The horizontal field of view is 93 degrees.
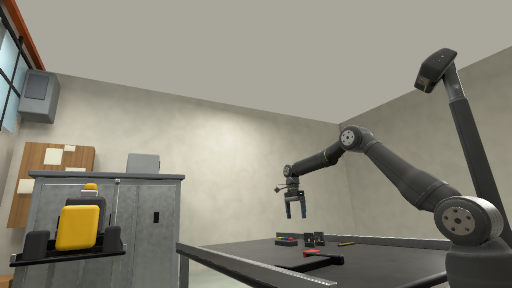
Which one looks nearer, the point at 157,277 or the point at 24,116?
the point at 157,277

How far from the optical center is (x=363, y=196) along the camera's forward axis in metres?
7.408

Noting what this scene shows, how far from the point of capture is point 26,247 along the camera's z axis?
1753 millimetres

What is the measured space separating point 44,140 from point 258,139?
4.533 m

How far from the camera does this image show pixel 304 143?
751.2 centimetres

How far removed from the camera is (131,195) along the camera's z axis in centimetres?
379.3

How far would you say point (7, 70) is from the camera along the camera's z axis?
3567 mm

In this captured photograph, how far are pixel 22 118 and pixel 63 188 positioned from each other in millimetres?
2077

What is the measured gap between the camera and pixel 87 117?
4.873m

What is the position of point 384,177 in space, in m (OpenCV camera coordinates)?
(3.619, 0.943, 6.876)

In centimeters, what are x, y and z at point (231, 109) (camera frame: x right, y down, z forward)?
(-65.9, -92.8, 657.0)

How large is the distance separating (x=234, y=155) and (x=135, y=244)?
3116mm

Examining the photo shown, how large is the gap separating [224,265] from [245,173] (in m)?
5.157

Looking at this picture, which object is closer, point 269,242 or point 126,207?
point 269,242

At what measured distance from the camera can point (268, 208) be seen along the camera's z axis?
628.0cm

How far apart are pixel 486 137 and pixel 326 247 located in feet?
18.354

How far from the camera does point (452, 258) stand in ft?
2.024

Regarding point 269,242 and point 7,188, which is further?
point 7,188

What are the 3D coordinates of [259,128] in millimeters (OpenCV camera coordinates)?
(98, -435, 6844)

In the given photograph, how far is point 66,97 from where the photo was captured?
4.794m

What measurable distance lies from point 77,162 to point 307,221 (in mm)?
5494

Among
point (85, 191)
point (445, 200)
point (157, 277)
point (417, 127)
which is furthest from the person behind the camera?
point (417, 127)

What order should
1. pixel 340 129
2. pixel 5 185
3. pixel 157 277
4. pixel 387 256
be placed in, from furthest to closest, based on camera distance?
pixel 340 129, pixel 5 185, pixel 157 277, pixel 387 256
